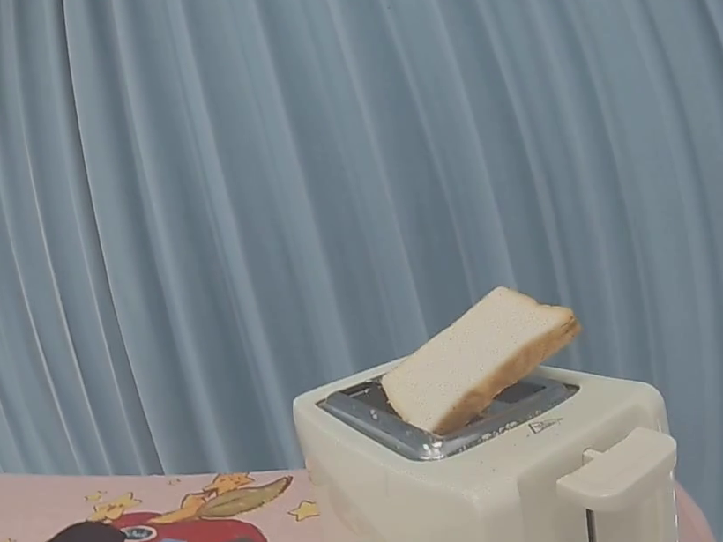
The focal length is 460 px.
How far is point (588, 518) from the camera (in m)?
0.148
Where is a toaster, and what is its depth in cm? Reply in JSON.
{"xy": [532, 521], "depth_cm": 14.2}
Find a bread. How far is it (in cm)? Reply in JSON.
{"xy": [439, 389], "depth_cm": 22.3}
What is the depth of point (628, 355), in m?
0.843
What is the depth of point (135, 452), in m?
1.345
